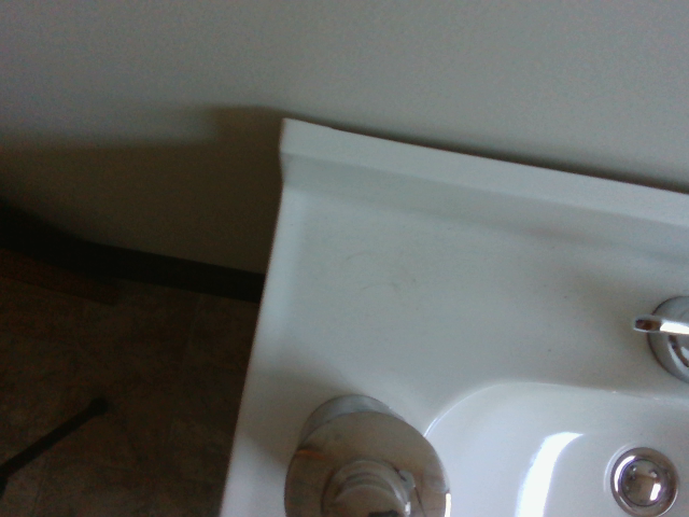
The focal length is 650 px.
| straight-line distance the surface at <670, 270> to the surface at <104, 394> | 105 centimeters |
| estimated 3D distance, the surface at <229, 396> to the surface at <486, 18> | 105 centimeters |
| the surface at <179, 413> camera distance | 120 centimeters |
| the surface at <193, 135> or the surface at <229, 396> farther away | the surface at <229, 396> |
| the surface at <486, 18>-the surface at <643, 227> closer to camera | the surface at <486, 18> |
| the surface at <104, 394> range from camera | 121 centimeters |
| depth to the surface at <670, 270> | 41 centimeters |
